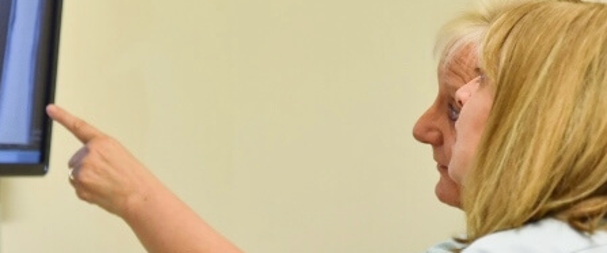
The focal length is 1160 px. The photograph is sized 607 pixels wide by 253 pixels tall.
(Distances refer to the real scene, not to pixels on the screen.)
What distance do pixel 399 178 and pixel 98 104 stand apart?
739 millimetres

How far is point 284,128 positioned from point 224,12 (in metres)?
0.28

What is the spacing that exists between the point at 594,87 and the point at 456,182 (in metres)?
0.29

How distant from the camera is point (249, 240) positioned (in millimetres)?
2542

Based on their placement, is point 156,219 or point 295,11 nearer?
point 156,219

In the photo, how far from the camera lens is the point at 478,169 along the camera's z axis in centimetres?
124

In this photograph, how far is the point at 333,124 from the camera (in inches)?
98.3

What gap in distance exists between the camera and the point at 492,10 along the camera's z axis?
1462mm

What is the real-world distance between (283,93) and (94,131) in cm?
88

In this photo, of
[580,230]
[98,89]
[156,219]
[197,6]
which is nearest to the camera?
[580,230]

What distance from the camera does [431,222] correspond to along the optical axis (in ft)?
8.02

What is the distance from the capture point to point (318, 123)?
2.51 meters

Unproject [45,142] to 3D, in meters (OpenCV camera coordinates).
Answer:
(-0.39, 0.02, 1.75)

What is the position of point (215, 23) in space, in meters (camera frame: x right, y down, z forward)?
(-0.19, -0.22, 2.47)

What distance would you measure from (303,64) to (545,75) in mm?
1340

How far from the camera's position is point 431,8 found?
2.45 m

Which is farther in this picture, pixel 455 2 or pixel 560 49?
pixel 455 2

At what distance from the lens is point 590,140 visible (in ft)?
3.85

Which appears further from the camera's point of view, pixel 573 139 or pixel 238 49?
pixel 238 49

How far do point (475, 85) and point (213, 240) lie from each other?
44cm

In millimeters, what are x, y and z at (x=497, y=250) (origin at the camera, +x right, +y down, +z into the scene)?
(184, 118, 1113)

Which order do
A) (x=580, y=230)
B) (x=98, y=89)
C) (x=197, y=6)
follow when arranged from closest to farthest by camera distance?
1. (x=580, y=230)
2. (x=98, y=89)
3. (x=197, y=6)

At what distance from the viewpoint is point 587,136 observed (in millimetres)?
1174
